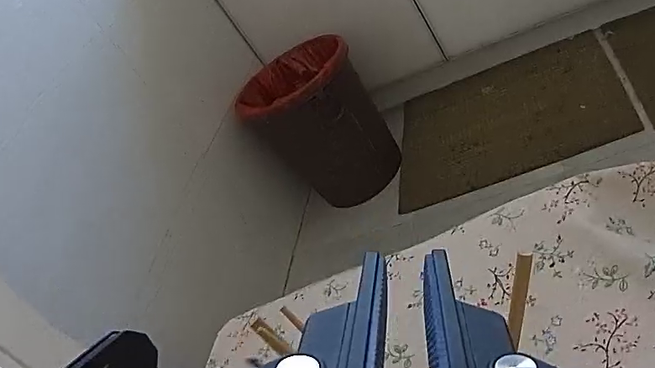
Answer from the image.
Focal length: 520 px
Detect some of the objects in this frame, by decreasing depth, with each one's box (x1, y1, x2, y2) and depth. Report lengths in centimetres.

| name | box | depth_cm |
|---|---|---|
| brown floor mat | [399, 33, 642, 213] | 101.5 |
| brown trash can | [234, 35, 401, 208] | 93.0 |

